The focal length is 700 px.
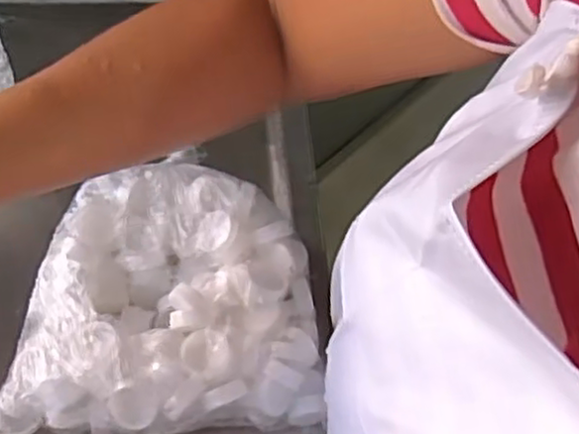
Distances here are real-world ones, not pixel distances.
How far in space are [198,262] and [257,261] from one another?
0.044 meters

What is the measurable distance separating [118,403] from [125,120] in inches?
7.56

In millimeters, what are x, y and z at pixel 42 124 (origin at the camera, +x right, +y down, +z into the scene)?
(-118, -44, 332)

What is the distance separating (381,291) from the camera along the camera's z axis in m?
0.307

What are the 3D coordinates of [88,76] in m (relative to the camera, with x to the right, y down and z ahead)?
(-0.099, -0.069, 0.343)

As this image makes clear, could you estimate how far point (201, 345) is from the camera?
460 mm

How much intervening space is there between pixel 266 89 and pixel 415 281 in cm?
15.4

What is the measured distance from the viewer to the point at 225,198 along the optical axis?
0.513m

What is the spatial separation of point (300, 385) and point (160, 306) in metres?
0.118

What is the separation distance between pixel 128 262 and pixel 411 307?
0.275 m

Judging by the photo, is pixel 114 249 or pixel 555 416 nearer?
pixel 555 416

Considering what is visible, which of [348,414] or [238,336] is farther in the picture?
[238,336]

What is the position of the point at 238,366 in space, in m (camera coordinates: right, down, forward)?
(-0.034, 0.098, 0.458)

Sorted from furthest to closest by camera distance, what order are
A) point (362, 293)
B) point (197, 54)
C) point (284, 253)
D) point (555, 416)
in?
point (284, 253), point (197, 54), point (362, 293), point (555, 416)

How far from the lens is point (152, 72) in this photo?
0.354 meters

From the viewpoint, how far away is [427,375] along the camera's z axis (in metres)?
0.271

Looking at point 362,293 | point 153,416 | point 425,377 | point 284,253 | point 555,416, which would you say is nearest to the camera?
point 555,416

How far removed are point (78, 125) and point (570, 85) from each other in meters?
0.225

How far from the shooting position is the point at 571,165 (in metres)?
0.225

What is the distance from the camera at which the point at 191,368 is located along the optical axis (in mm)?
452

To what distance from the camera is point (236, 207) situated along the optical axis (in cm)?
51.3

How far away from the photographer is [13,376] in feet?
1.546

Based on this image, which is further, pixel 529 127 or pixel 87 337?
pixel 87 337
